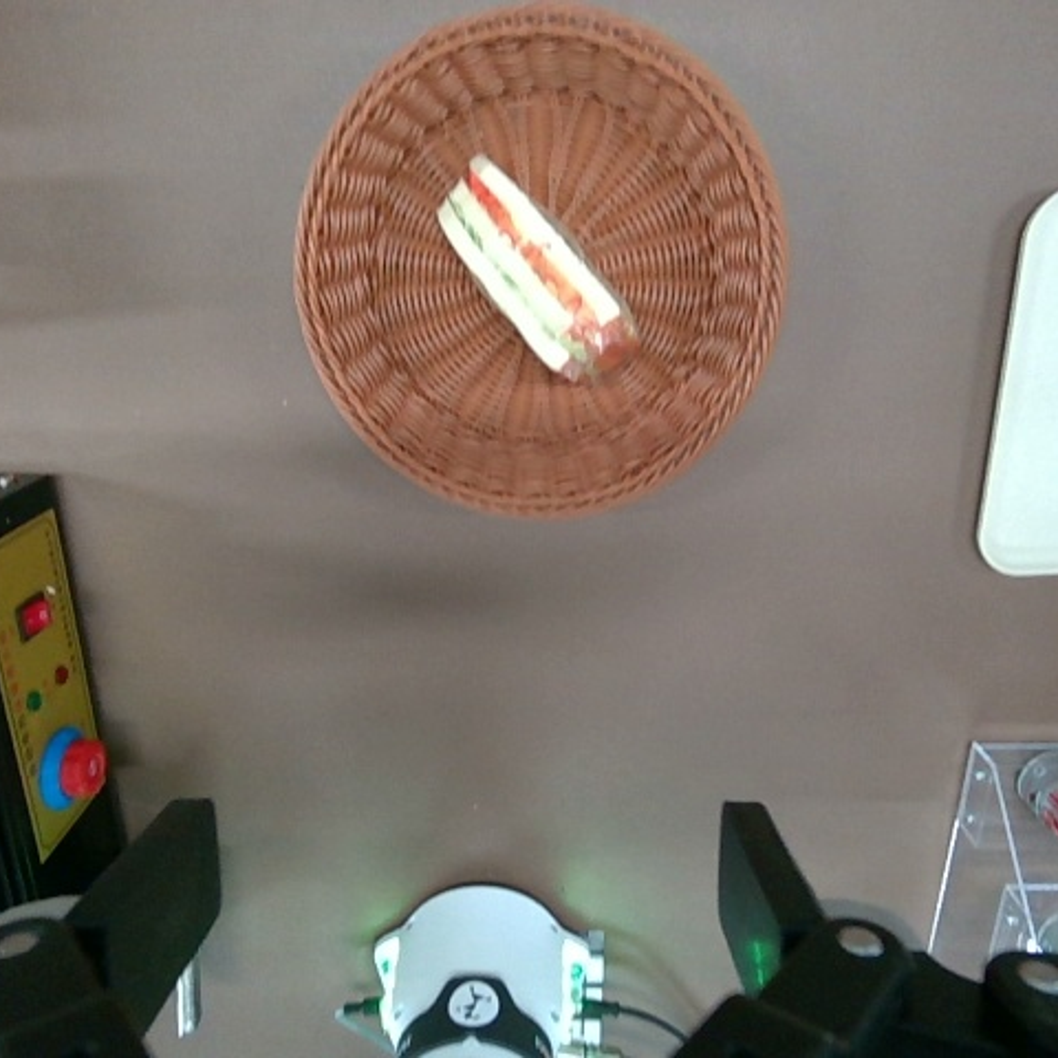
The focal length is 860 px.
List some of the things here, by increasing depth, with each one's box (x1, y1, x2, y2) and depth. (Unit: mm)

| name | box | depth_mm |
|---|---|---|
| wrapped sandwich | [439, 156, 639, 381] | 459 |
| brown wicker basket | [295, 2, 787, 516] | 519 |

